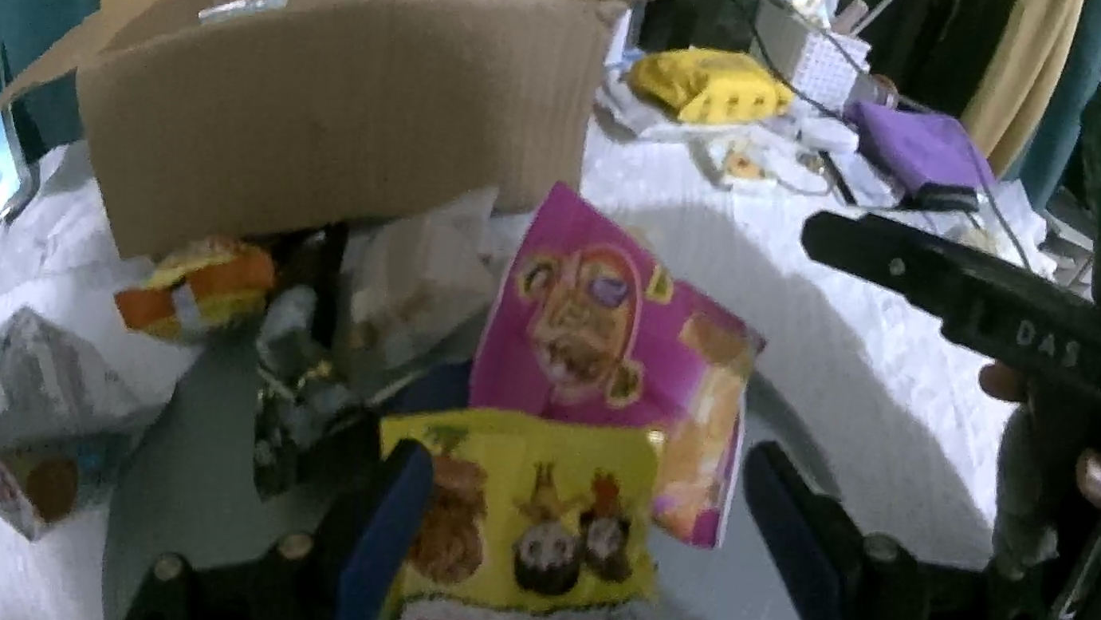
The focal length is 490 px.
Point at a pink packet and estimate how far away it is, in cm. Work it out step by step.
Location: (593, 337)
Endpoints: (503, 285), (740, 438)
Span in pixels = sqrt((740 - 503)^2 + (438 - 285)^2) = 282 px
Real span ≈ 9.8 cm
Distance = focal length * real span / span in pixels = 490 * 9.8 / 282 = 17.0 cm
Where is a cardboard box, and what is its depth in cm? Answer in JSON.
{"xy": [429, 63], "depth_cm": 18.3}
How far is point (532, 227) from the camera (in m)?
0.182
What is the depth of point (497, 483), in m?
0.125
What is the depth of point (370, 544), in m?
0.076
